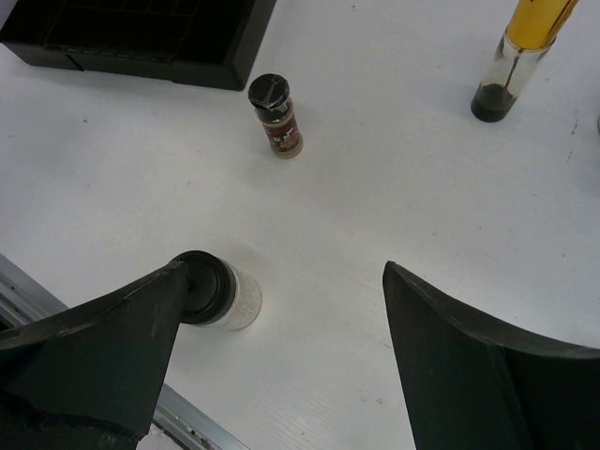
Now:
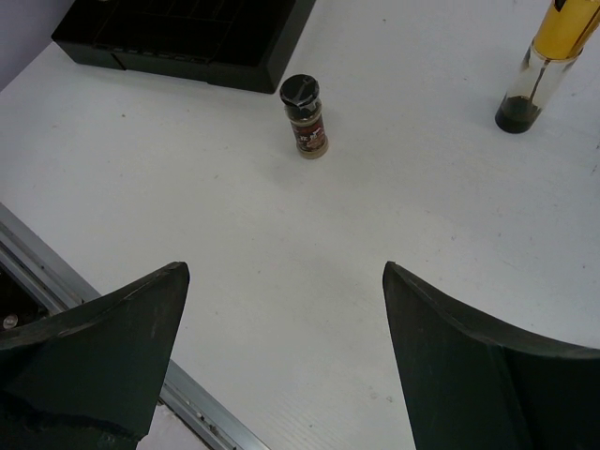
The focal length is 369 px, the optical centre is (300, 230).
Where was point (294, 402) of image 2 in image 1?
[285, 411]
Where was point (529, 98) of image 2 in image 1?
[504, 86]
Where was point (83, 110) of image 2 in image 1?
[41, 116]
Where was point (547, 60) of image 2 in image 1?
[520, 50]
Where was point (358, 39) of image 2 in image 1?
[327, 28]
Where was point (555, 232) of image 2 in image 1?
[534, 222]
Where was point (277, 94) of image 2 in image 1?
[245, 93]
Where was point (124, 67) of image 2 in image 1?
[81, 68]
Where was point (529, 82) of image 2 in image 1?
[503, 70]
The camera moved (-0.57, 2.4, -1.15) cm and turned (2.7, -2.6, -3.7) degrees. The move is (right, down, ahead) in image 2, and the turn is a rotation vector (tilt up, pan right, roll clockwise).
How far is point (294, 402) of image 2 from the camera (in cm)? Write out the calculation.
Same point in image 1: (285, 411)
Lens distortion: small
Corrected for the turn = (285, 411) rotated by (-2.7, 2.6, 3.7) degrees = (289, 432)
Shift in y = 432 - 402 = 30 px
Pixels from centre = 432 - 230 = 202 px
Depth = (focal length × move down - pixels from centre × move ahead) / shift = (369 × 2.4 - 202 × (-1.15)) / 30 = (885.6 - (-232.3)) / 30 = 1117.9 / 30 = 37.3 cm
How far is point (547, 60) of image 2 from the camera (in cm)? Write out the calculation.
Same point in image 1: (520, 50)
Lens distortion: small
Corrected for the turn = (520, 50) rotated by (-2.7, 2.6, 3.7) degrees = (549, 81)
Shift in y = 81 - 60 = 21 px
Pixels from centre = 81 - 230 = -149 px
Depth = (focal length × move down - pixels from centre × move ahead) / shift = (369 × 2.4 - (-149) × (-1.15)) / 21 = (885.6 - 171.35) / 21 = 714.25 / 21 = 34.0 cm
